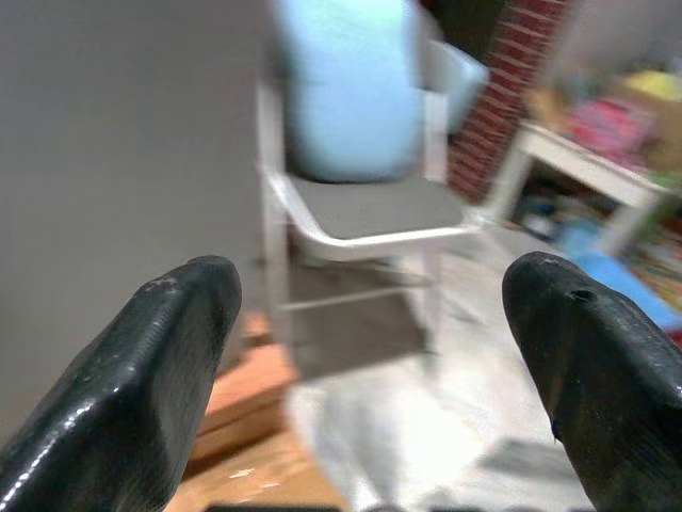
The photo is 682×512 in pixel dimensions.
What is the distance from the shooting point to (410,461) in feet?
2.95

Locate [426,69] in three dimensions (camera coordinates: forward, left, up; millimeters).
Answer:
(1004, -194, 432)

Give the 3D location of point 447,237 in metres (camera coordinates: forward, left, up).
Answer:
(0.871, -0.208, 0.036)

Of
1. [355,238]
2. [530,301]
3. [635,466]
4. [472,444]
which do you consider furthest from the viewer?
[472,444]

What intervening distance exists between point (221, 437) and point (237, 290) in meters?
0.80

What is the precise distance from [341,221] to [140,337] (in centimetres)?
76.3

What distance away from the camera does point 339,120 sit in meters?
0.87

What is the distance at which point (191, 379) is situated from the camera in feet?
0.25

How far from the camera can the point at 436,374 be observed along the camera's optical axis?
109.1 cm

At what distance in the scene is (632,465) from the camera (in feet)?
0.20

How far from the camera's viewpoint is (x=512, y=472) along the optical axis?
924 millimetres

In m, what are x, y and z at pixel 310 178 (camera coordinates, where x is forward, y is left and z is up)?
(0.919, 0.070, 0.162)

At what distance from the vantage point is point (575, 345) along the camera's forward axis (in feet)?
0.24

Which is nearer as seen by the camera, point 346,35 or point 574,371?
point 574,371

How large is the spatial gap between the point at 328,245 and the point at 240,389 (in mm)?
300

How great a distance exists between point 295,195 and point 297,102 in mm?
182

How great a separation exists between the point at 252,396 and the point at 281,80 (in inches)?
23.95

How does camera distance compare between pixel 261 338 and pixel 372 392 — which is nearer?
pixel 261 338

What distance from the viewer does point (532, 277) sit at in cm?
9.1

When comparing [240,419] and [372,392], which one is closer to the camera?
[240,419]

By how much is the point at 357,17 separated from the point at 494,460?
0.97 m

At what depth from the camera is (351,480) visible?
2.796 feet

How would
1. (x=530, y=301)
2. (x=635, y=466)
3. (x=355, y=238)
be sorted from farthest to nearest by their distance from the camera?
(x=355, y=238) → (x=530, y=301) → (x=635, y=466)
